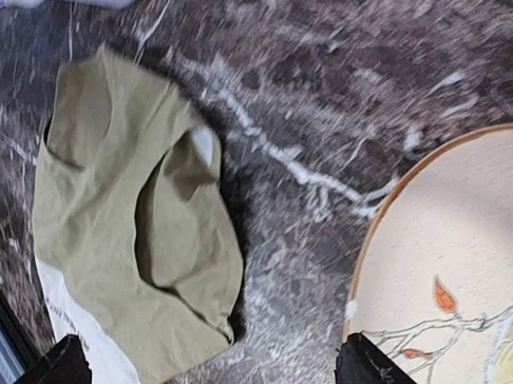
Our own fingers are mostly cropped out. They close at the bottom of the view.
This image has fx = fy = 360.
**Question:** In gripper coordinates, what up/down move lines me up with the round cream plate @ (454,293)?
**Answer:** Move the gripper 1.1 in down.

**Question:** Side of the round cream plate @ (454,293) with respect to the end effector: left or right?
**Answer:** Looks like right.

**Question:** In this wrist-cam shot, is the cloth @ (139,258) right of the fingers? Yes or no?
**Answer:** No.

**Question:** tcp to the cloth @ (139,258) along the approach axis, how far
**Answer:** 6.4 in more.

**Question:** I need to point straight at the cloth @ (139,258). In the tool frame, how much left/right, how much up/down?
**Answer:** Move the gripper 2.2 in left and 3.2 in down.

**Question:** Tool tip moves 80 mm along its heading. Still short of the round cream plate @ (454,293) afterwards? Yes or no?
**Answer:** No.

